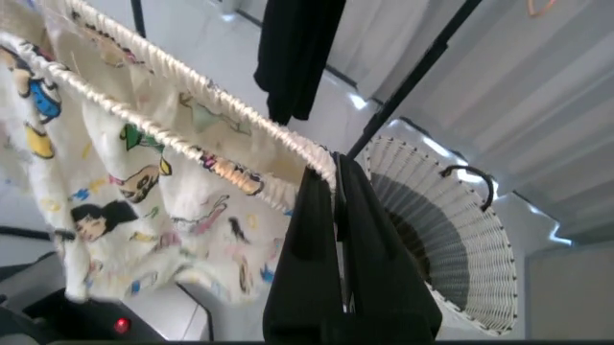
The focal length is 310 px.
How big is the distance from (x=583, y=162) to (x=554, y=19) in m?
0.617

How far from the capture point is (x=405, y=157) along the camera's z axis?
0.857 metres

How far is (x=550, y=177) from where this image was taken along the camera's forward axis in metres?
1.358

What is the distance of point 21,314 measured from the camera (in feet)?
1.425

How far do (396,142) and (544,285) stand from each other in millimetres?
983

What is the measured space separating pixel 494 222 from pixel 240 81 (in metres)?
1.078

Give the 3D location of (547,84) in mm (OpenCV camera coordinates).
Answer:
(861, -313, 1088)

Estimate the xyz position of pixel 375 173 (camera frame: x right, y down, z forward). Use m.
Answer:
(0.213, 0.003, 0.937)

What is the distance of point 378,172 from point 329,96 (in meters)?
0.655

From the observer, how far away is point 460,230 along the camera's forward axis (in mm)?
875

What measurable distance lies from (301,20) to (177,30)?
1045 mm

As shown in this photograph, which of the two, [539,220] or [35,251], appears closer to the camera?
[35,251]

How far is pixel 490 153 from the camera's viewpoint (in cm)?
138.9

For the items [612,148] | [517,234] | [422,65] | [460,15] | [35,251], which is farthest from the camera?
[517,234]

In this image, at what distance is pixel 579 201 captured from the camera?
1376 mm

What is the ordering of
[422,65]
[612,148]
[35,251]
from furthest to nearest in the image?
[612,148] → [35,251] → [422,65]

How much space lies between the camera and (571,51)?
0.986 meters

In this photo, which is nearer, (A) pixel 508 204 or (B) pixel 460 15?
(B) pixel 460 15

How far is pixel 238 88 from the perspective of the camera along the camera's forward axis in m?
1.323

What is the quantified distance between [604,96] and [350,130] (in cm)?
88.4

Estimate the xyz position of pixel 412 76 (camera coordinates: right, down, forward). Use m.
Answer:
(0.219, -0.197, 0.631)

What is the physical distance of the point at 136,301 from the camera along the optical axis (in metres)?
0.643

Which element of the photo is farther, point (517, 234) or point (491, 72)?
point (517, 234)
